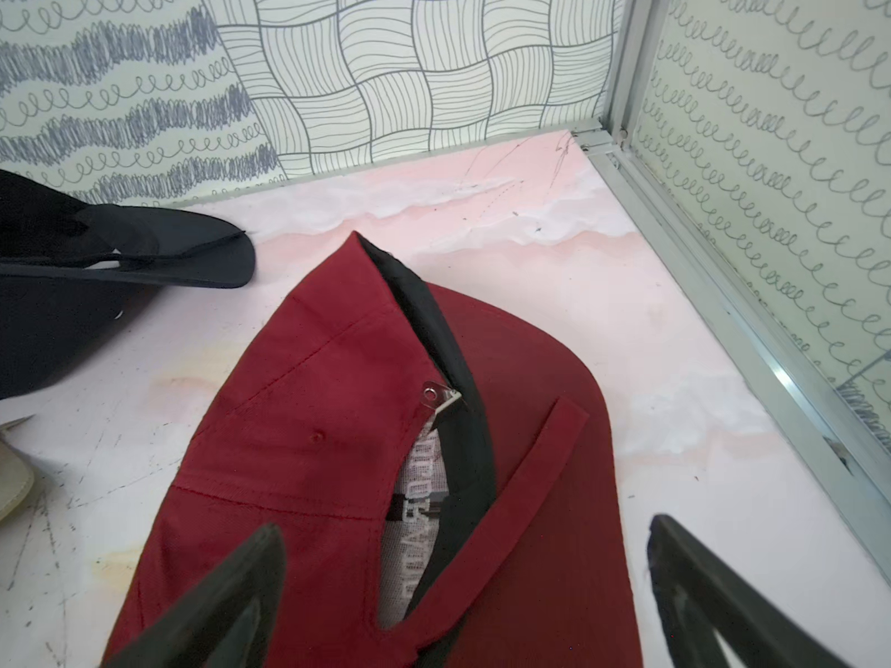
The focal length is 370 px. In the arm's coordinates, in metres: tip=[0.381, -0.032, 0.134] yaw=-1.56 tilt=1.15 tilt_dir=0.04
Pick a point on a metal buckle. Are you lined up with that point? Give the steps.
Metal buckle: at (444, 396)
Going straight down, the gripper lands at: (474, 585)
Error right in the image ≈ -0.014 m
Error up in the image ≈ 0.079 m
Image right, in the arm's axes = (cos(yaw), sin(yaw)) = (cos(-1.56), sin(-1.56)) = (0.011, -1.000)
Image up, in the arm's axes = (-sin(yaw), cos(yaw)) = (1.000, 0.011)
Move = error right * image right + error up * image up = -0.014 * (0.011, -1.000) + 0.079 * (1.000, 0.011) = (0.079, 0.015) m
Goal = tip + move = (0.381, -0.032) + (0.079, 0.015) = (0.460, -0.017) m
Length of the move = sqrt(0.079^2 + 0.015^2) = 0.080 m
Lined up (within 0.02 m)? 0.080 >= 0.02, so no
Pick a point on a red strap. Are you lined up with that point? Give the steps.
Red strap: at (509, 497)
Going straight down, the gripper lands at: (474, 585)
Error right in the image ≈ 0.017 m
Error up in the image ≈ 0.034 m
Image right, in the arm's axes = (cos(yaw), sin(yaw)) = (cos(-1.56), sin(-1.56)) = (0.011, -1.000)
Image up, in the arm's axes = (-sin(yaw), cos(yaw)) = (1.000, 0.011)
Move = error right * image right + error up * image up = 0.017 * (0.011, -1.000) + 0.034 * (1.000, 0.011) = (0.034, -0.017) m
Goal = tip + move = (0.381, -0.032) + (0.034, -0.017) = (0.415, -0.049) m
Length of the move = sqrt(0.034^2 + (-0.017)^2) = 0.038 m
Lined up (within 0.02 m)? 0.038 >= 0.02, so no
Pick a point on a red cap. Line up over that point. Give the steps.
Red cap: at (324, 440)
Going straight down, the gripper lands at: (474, 585)
Error right in the image ≈ -0.078 m
Error up in the image ≈ 0.060 m
Image right, in the arm's axes = (cos(yaw), sin(yaw)) = (cos(-1.56), sin(-1.56)) = (0.011, -1.000)
Image up, in the arm's axes = (-sin(yaw), cos(yaw)) = (1.000, 0.011)
Move = error right * image right + error up * image up = -0.078 * (0.011, -1.000) + 0.060 * (1.000, 0.011) = (0.059, 0.079) m
Goal = tip + move = (0.381, -0.032) + (0.059, 0.079) = (0.440, 0.047) m
Length of the move = sqrt(0.059^2 + 0.079^2) = 0.099 m
Lined up already (within 0.02 m)? 0.099 >= 0.02, so no
